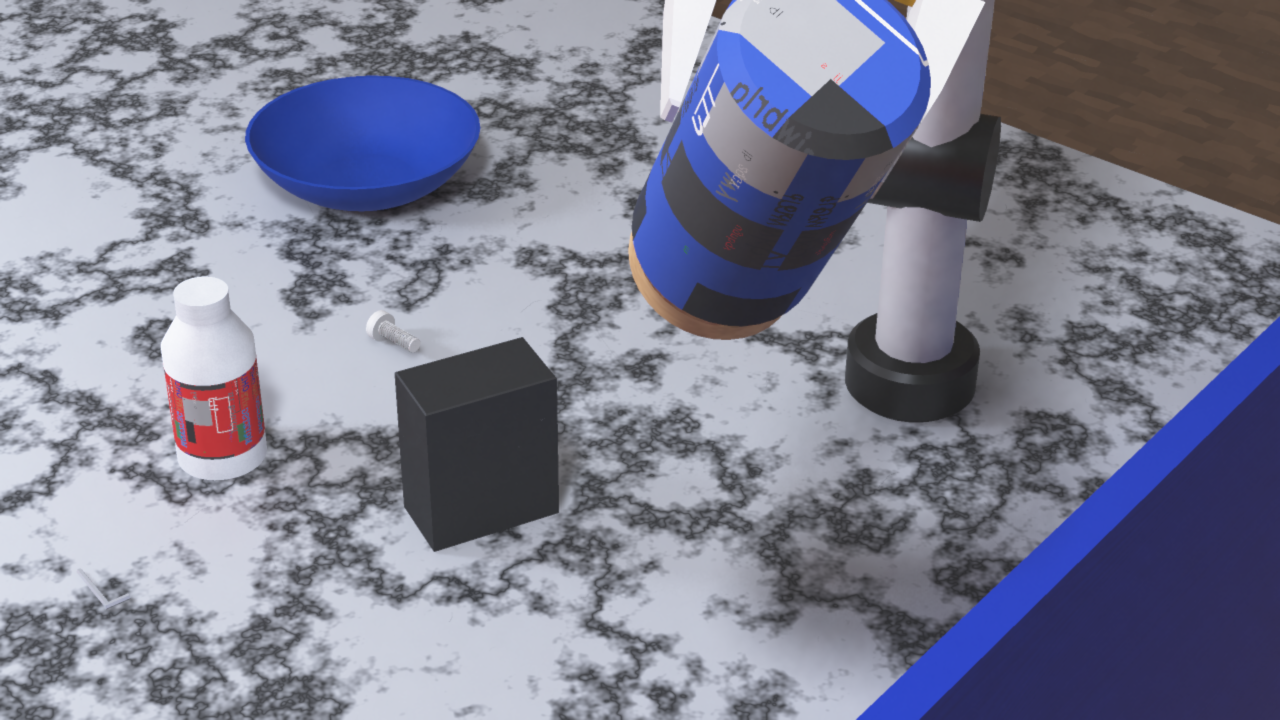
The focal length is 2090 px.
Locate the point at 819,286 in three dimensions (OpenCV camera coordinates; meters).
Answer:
(0.118, -0.049, 1.378)

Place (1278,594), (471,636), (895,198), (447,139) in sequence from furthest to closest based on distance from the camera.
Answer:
(447,139) > (1278,594) > (895,198) > (471,636)

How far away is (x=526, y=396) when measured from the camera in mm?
1124

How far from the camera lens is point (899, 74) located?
69.0 cm

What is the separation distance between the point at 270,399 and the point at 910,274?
0.393m

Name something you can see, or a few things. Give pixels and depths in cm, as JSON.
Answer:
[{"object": "bottle", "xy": [212, 384], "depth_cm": 116.6}, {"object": "bowl", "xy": [363, 140], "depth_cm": 151.7}]

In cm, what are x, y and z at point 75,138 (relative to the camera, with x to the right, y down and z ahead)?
(-41.4, -16.2, 153.0)

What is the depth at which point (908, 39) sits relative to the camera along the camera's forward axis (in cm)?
69.8

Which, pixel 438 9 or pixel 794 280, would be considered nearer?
pixel 794 280

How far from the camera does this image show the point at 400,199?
141.6cm

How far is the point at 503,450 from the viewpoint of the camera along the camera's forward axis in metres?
1.137

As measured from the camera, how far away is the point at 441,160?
4.879 feet

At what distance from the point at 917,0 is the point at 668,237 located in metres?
0.142

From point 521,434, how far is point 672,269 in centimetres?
38.5

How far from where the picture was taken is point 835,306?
4.456ft

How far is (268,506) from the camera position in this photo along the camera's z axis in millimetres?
1185

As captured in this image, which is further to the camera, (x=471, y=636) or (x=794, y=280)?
(x=471, y=636)

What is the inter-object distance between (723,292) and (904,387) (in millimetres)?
494
